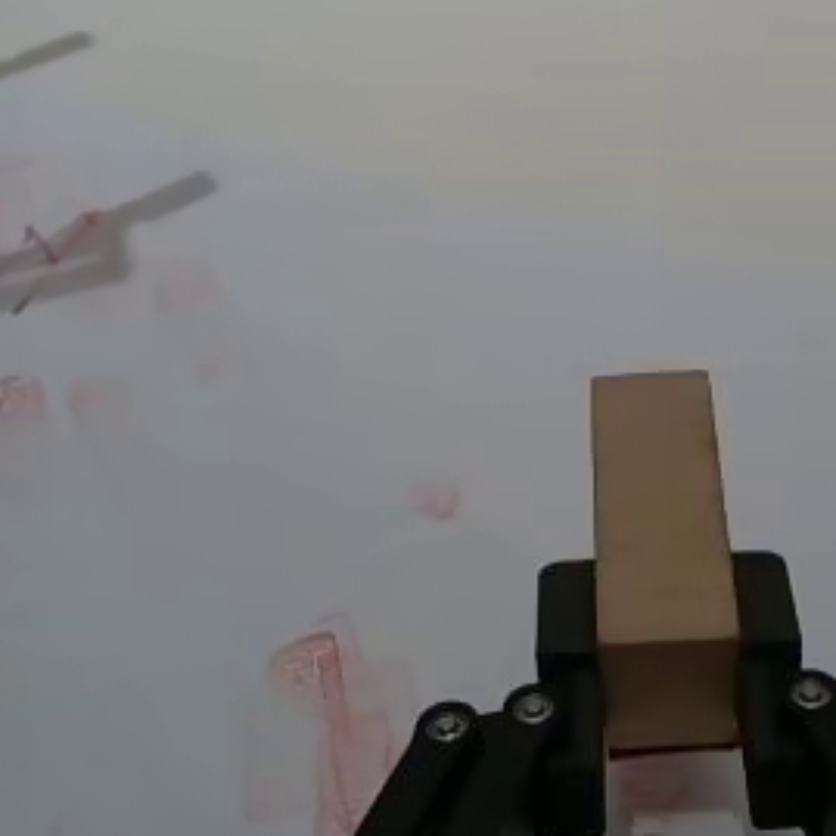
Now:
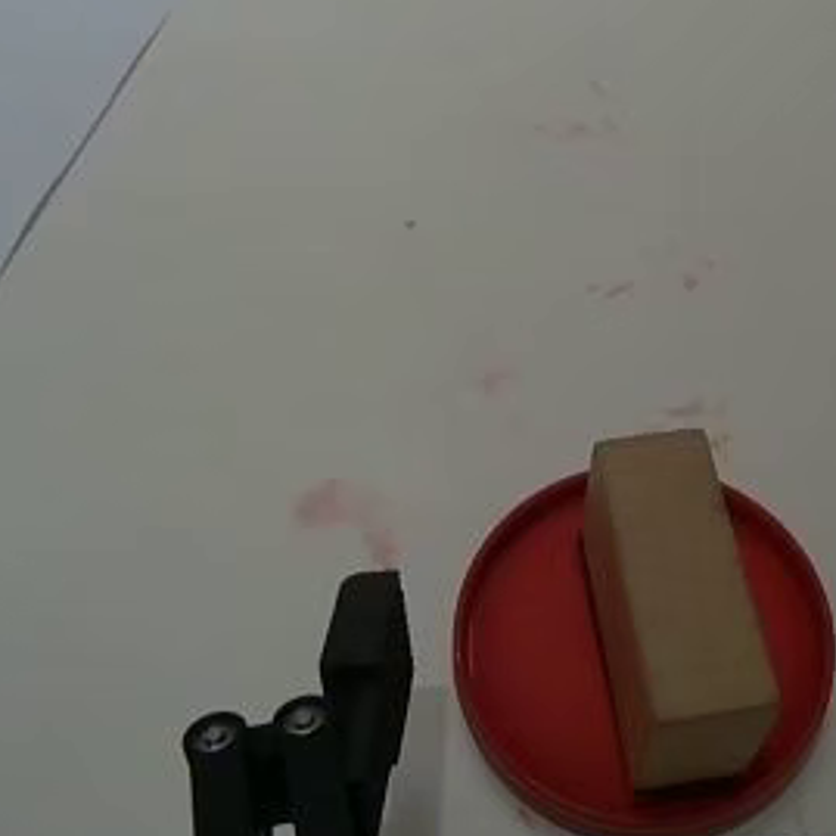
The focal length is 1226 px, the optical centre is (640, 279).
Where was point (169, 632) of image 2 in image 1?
out of view
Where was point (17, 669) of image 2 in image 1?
out of view
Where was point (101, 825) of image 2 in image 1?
out of view
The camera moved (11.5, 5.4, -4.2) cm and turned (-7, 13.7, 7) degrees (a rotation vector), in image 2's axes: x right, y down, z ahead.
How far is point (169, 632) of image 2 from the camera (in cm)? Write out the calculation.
Match in image 1: out of view, so can't triangulate
Depth by eye ≈ 22.4 cm
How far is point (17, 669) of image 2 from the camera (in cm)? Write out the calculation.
Match in image 1: out of view, so can't triangulate
Depth by eye ≈ 21.8 cm
